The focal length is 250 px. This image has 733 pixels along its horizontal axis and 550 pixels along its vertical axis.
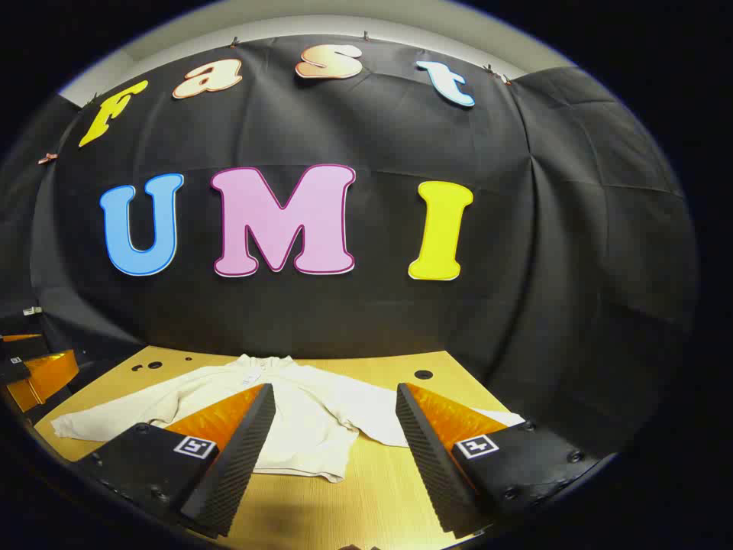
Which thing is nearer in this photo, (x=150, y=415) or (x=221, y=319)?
(x=150, y=415)

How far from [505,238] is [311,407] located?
78.0cm

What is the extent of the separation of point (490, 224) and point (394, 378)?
59.2 centimetres

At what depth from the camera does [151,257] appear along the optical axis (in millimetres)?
468

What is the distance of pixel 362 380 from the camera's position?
617mm

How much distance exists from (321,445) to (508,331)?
72.6cm

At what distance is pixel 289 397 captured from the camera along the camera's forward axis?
0.488 meters

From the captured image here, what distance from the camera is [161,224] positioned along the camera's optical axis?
0.461 m

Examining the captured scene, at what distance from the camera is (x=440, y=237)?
0.651m

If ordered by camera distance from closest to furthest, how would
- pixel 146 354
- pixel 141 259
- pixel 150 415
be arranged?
pixel 150 415 < pixel 141 259 < pixel 146 354

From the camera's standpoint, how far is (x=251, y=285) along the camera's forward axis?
23.13 inches

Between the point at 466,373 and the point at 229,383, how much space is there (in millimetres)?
670

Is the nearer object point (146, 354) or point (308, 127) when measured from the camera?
point (308, 127)

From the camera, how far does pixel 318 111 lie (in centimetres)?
49.1

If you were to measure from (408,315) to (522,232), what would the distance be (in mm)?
523

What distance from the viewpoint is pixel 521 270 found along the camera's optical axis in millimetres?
746

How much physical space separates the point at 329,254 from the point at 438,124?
0.543 m

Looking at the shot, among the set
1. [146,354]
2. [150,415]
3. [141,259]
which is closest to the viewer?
[150,415]

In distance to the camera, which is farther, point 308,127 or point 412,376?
point 412,376

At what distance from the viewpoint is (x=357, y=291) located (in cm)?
65.4

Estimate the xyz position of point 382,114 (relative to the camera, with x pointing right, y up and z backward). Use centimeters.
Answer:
(6.5, 48.8, -53.0)

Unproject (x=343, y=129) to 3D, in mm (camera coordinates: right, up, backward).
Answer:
(-41, 421, -521)

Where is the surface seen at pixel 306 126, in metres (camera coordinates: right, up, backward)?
(-0.133, 0.427, -0.497)
